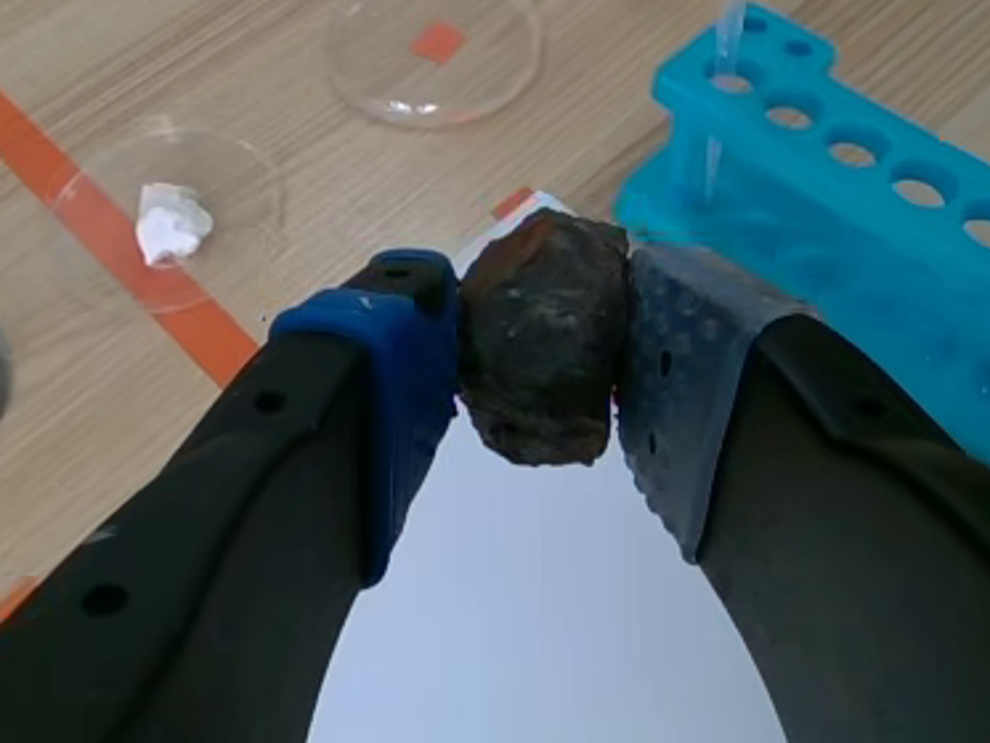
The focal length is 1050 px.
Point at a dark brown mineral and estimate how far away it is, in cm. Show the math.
Position in the image: (545, 340)
Endpoints: (545, 210), (545, 465)
Size in pixels = 465 - 210 = 255 px
Actual size ≈ 3.6 cm
Depth = focal length * actual size / size in pixels = 1050 * 3.6 / 255 = 14.8 cm
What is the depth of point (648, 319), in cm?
13.6
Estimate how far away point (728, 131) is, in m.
0.307
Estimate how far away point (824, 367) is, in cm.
10.6
